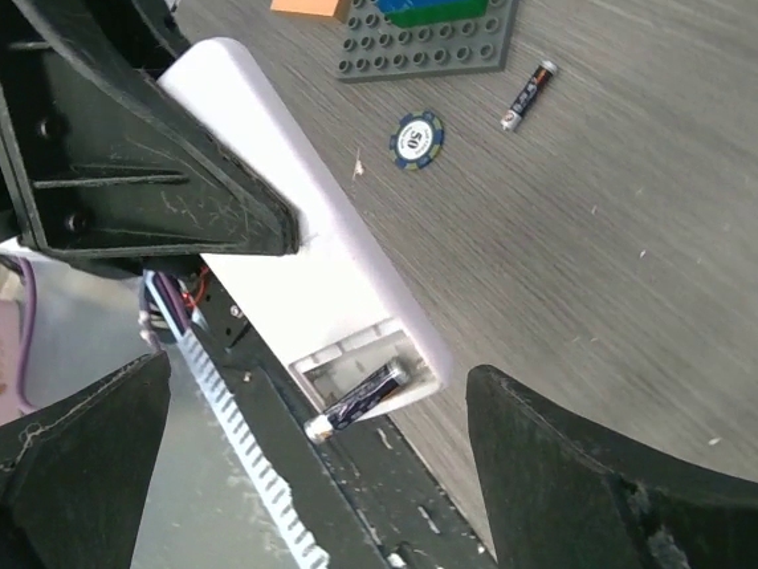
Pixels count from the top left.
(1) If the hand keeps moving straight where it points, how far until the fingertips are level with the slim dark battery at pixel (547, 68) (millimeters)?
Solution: Around 226 mm
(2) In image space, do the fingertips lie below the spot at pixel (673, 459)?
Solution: No
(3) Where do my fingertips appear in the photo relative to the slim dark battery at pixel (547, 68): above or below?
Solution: Below
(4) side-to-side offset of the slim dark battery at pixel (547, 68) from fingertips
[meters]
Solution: 0.127 m right
